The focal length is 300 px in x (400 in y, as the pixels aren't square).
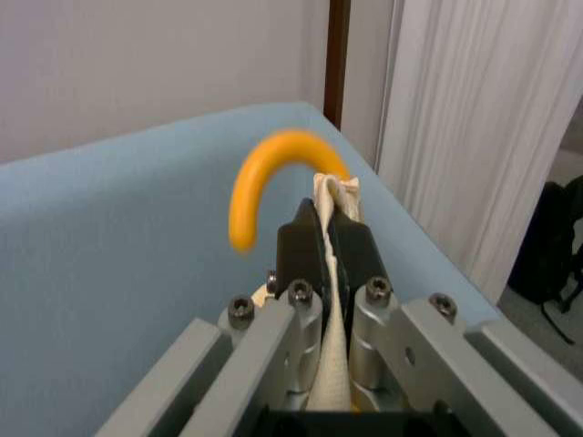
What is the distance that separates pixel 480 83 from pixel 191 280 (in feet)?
2.87

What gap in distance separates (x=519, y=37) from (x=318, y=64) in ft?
1.62

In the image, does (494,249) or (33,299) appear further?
(494,249)

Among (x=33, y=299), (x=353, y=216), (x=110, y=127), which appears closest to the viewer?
(x=353, y=216)

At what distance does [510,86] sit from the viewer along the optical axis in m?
0.76

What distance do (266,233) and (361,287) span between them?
54.6 cm

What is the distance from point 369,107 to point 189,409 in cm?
109.7

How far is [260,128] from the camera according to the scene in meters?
0.62

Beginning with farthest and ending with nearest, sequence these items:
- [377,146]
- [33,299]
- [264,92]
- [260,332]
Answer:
[377,146]
[264,92]
[33,299]
[260,332]

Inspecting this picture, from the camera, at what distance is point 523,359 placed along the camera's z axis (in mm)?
65

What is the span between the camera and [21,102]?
1.454ft

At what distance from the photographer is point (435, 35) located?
879mm

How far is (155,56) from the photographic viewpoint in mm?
545

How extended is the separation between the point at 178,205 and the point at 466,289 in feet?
1.62

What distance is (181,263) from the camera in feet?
1.68

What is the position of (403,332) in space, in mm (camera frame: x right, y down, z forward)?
(30, 22, 77)

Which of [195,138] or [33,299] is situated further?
[195,138]

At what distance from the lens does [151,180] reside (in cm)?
46.5

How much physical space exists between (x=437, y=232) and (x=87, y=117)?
103.7 centimetres

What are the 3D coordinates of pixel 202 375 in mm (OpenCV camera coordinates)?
(-20, 27, 68)

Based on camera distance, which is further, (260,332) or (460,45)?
(460,45)

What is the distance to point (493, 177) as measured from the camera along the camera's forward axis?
0.88 m

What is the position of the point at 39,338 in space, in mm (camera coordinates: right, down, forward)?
(-333, 119, 392)
